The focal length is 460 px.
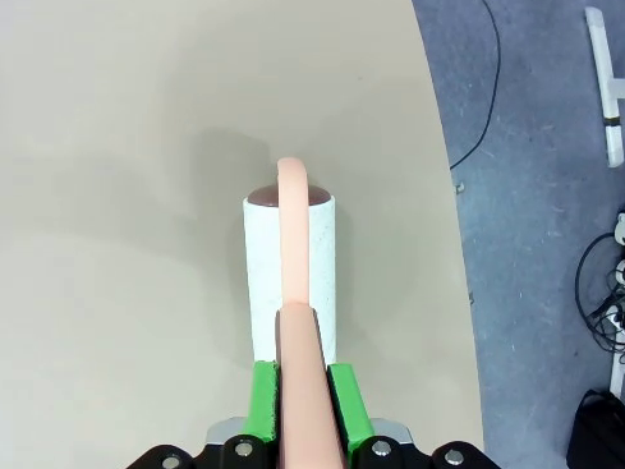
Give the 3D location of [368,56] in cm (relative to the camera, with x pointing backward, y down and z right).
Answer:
(-24.1, -9.8, 3.0)

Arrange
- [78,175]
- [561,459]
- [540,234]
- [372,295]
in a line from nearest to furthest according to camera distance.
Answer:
1. [78,175]
2. [372,295]
3. [540,234]
4. [561,459]

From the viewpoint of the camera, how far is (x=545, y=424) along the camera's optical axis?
131.0 centimetres

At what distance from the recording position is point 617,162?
107.8 cm

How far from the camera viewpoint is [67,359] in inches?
10.39

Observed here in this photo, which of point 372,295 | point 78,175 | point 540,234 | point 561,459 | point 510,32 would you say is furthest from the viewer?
point 561,459

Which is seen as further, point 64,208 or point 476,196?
point 476,196

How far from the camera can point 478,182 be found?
3.462ft

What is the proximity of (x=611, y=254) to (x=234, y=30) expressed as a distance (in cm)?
132.6

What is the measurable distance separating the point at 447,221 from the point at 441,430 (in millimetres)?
161

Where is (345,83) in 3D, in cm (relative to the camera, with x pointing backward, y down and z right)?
(-24.3, -8.2, 1.8)

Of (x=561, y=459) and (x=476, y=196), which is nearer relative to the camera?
(x=476, y=196)

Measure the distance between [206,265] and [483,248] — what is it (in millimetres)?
972

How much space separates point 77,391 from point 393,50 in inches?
11.41

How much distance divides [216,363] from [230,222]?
0.297 feet

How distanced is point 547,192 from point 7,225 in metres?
1.162

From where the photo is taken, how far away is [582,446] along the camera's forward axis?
4.054ft

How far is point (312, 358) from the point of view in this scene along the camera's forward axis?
142 mm

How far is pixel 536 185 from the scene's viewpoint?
107.8 centimetres

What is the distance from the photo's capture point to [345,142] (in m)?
0.252

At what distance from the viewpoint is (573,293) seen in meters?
1.182

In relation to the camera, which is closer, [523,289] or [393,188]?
[393,188]

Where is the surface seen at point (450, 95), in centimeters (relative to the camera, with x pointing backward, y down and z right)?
(-99.3, -32.0, 31.1)
